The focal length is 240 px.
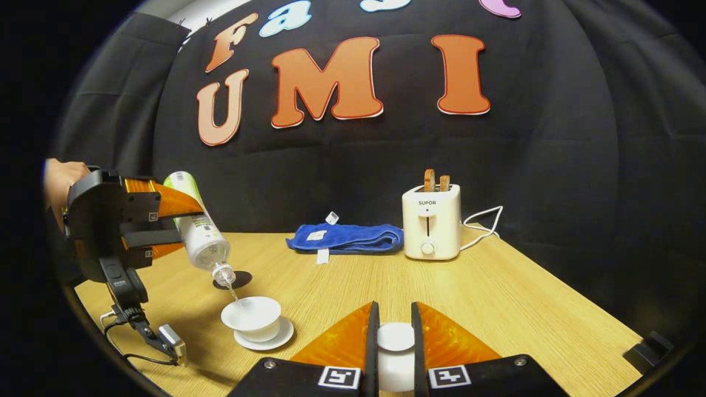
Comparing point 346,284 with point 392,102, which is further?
point 392,102

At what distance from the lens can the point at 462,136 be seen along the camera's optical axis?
1.888 feet

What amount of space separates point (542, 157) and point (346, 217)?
24.50 inches

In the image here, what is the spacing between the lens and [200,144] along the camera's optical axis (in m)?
0.824

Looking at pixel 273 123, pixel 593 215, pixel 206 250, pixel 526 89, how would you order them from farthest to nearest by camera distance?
pixel 273 123 > pixel 526 89 > pixel 593 215 > pixel 206 250

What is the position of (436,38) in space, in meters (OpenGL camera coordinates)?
(0.220, 0.539, -0.519)

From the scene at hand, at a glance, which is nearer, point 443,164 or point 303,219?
point 443,164

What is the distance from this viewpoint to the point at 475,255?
44.1 cm

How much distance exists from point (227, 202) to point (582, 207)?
46.49 inches

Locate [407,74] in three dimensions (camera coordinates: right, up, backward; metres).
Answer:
(0.139, 0.401, -0.578)

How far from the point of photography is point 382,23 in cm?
56.3

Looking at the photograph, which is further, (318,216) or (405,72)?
(318,216)

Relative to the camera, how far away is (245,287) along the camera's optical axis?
41.4cm

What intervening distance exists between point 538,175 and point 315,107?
0.693 m

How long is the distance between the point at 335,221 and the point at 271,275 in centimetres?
32.9

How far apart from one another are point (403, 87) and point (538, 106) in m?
0.394

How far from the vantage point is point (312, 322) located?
0.295 metres

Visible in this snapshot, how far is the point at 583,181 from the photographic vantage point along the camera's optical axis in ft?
1.342

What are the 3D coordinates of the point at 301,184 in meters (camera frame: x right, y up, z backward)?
(-0.166, 0.050, -0.754)

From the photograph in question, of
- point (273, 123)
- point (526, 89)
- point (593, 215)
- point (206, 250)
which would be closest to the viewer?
point (206, 250)

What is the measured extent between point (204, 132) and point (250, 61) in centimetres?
37.1

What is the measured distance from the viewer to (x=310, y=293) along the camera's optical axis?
0.386 meters

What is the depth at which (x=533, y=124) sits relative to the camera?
0.484 m
